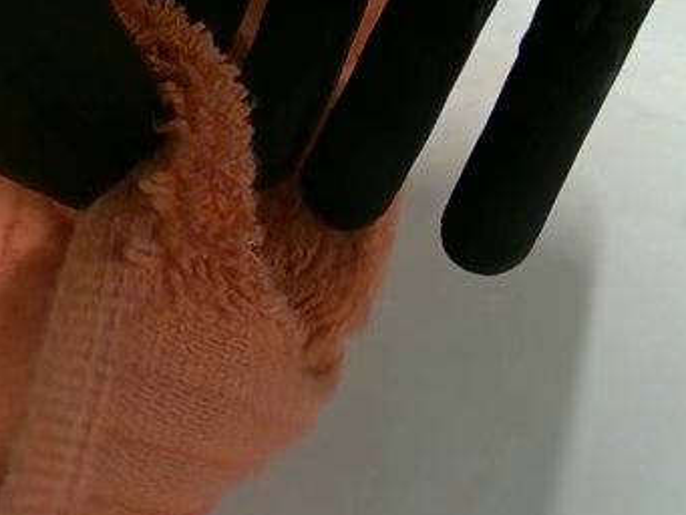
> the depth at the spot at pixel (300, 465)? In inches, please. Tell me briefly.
Relative to the camera, the spot at pixel (300, 465) sits at a depth of 5 inches.
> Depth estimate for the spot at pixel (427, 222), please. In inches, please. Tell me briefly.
Relative to the camera, the spot at pixel (427, 222) sits at a depth of 7 inches.
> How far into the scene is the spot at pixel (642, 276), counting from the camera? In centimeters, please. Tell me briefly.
The estimated depth of the spot at pixel (642, 276) from the camera is 17 centimeters.
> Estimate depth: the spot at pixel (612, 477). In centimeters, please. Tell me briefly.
The spot at pixel (612, 477) has a depth from the camera of 13 centimeters.
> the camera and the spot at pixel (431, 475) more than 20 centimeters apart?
nope
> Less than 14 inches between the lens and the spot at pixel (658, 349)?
yep
